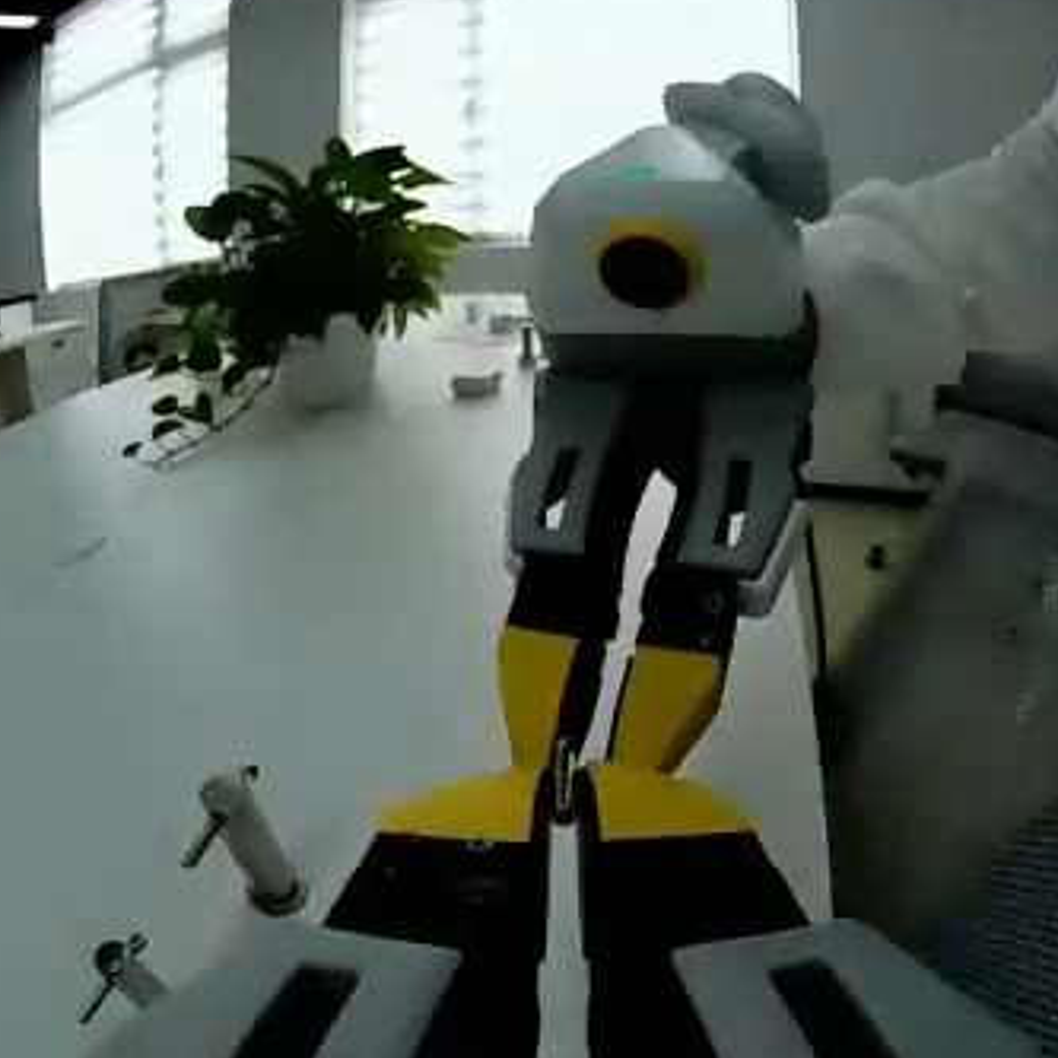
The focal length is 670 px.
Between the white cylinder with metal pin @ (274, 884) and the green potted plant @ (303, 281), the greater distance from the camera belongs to the green potted plant.
